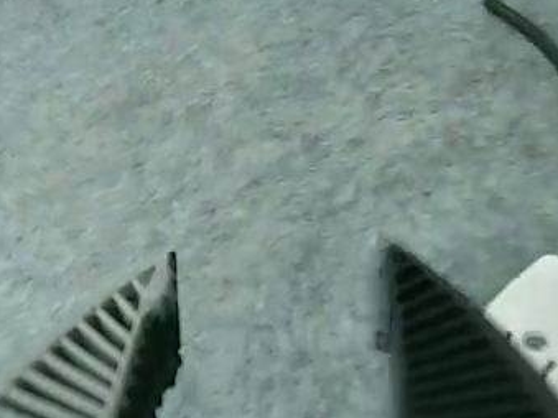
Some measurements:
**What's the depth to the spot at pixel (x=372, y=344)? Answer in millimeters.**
About 222 millimeters.

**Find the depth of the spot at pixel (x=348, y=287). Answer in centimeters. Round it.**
About 23 centimeters.

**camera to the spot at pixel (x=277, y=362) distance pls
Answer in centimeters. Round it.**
About 23 centimeters.

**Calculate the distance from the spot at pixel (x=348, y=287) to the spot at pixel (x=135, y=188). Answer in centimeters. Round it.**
About 11 centimeters.

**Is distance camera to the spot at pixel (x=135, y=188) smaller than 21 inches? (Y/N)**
Y.

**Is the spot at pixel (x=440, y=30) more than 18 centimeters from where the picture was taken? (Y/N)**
Y.

